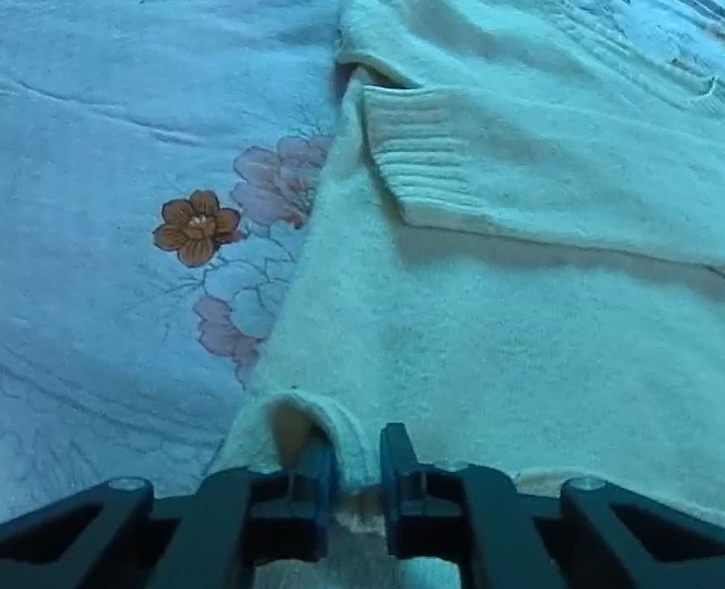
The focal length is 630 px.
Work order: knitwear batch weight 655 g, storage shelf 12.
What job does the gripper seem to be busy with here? Folding a piece of clothing
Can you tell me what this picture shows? A dark two-fingered gripper is at the bottom hem of a pale knit sweater with a sleeve folded across it, lying on a flower-patterned cloth.
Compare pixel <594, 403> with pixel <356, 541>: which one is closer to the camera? pixel <356, 541>
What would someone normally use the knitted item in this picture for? It is worn on the upper body to keep warm.
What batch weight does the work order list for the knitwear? 655 g
